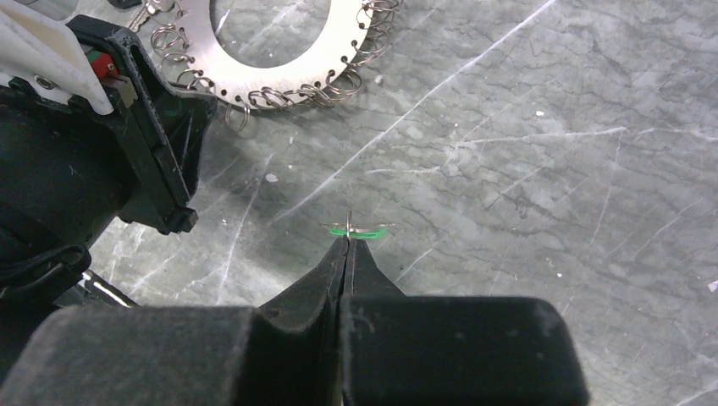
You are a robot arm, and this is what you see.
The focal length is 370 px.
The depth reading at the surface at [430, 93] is 22.6 cm.
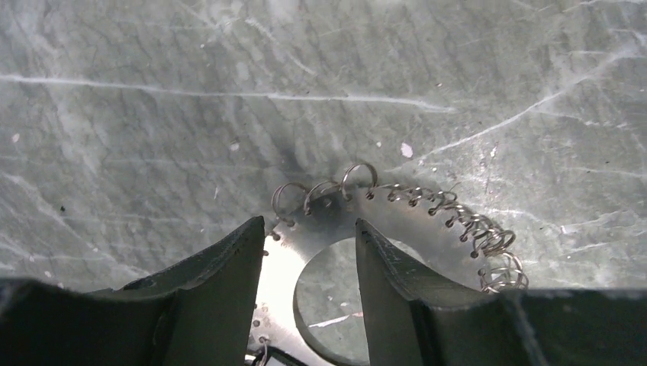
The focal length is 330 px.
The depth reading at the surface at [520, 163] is 17.6 cm.
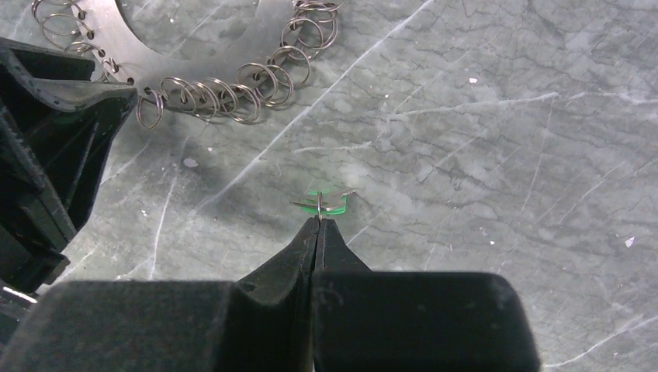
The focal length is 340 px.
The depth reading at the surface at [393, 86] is 19.0 cm.
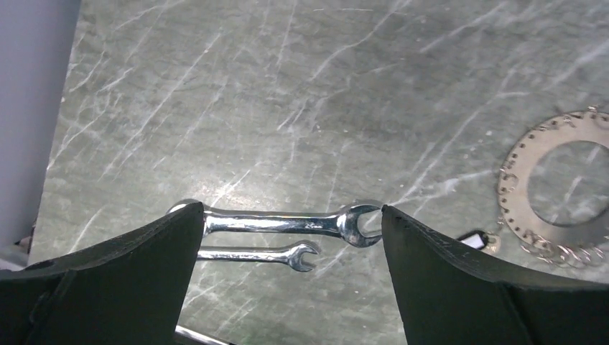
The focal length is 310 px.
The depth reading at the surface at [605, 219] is 30.7 cm.
